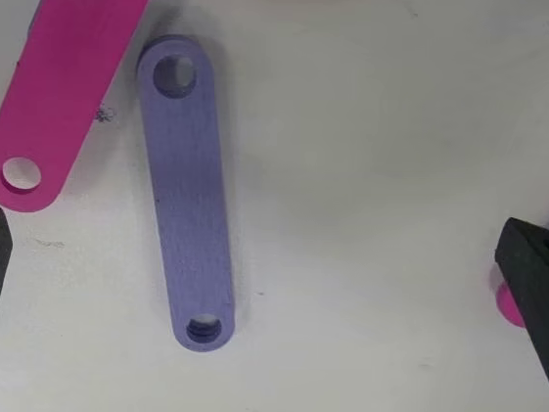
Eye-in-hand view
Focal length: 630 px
Listing them left to right as the camera sees them, which should I name first, the short flat purple plastic strip at (188,196) or the pink strip at (78,58)?
Answer:
The pink strip
Which side edge of the image is the pink strip at (78,58) not nearer to than the short flat purple plastic strip at (188,196), right or left?
Answer:
Right
